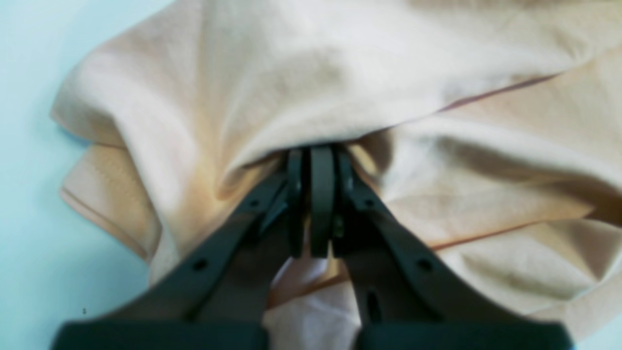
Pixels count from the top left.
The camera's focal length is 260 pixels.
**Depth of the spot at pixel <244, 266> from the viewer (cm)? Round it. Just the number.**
7

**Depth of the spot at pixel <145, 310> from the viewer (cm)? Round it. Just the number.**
5

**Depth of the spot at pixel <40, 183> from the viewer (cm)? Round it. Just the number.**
13

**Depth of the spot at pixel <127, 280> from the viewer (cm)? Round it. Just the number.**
13

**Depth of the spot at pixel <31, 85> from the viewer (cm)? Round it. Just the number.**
12

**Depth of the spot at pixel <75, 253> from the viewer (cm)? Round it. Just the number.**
13

